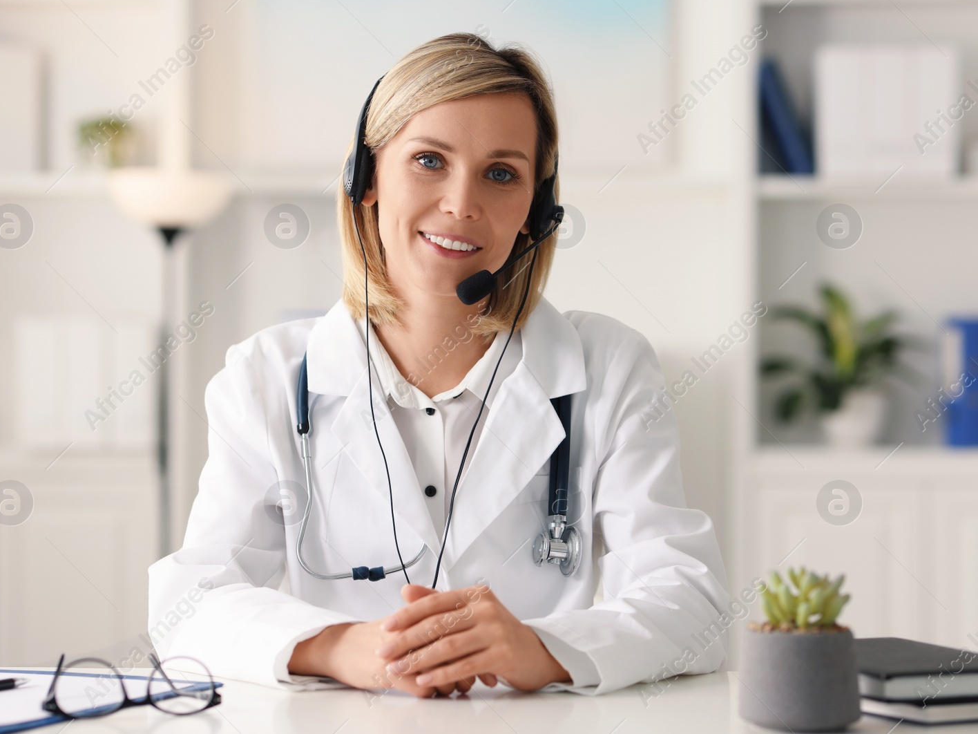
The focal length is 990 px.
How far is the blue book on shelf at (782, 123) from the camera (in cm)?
272.5
